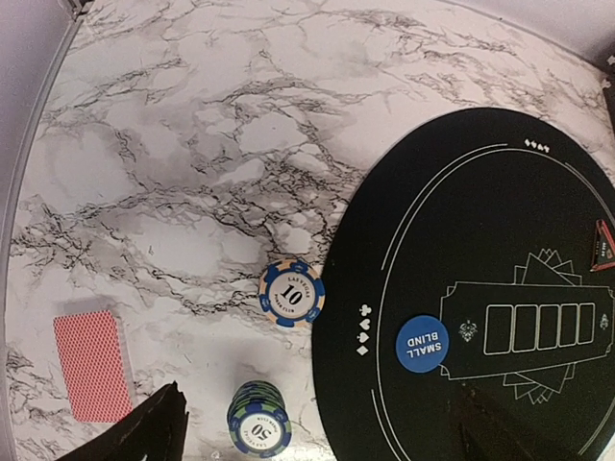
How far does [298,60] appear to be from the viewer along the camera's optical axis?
29.2 cm

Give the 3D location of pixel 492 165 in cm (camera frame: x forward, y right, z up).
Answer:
(29.1, 18.2, 7.3)

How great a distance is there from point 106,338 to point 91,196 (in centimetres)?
12.8

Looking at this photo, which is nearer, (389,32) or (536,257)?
(536,257)

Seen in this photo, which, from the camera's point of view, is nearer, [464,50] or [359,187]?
[359,187]

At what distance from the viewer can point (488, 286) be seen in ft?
0.874

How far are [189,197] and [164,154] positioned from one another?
0.163ft

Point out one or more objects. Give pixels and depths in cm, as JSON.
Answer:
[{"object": "table", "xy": [173, 163], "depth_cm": 26.0}, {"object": "mat", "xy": [461, 211], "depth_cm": 27.7}, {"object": "blue button", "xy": [422, 344], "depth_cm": 24.7}, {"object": "cards", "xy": [92, 365], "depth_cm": 20.5}]

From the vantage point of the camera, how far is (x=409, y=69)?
305 millimetres

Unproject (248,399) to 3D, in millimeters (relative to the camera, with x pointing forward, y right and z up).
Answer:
(189, -42, -104)

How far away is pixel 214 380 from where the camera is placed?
0.760 feet

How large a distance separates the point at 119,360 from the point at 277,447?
0.451ft

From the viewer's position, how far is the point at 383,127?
0.941 ft

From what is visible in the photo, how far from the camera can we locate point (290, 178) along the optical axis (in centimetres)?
26.8

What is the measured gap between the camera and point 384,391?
0.241 metres

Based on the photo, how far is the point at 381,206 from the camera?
269 mm

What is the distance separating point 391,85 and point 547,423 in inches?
15.64

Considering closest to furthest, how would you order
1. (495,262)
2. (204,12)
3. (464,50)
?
(495,262) < (204,12) < (464,50)
